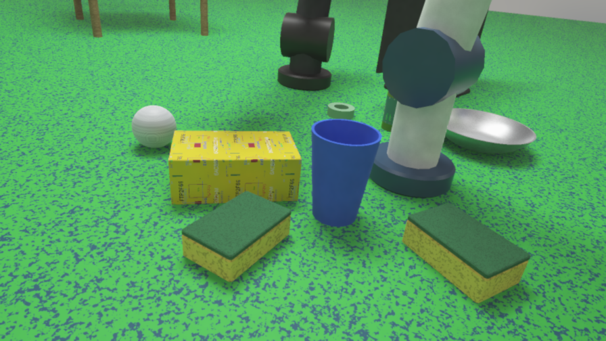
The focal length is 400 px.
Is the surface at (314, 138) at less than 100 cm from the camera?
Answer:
yes
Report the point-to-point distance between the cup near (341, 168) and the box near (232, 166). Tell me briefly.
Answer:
They're about 13.8 cm apart.
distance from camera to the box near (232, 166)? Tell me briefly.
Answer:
About 49.3 cm.
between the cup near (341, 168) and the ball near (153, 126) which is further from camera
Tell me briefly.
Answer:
the ball
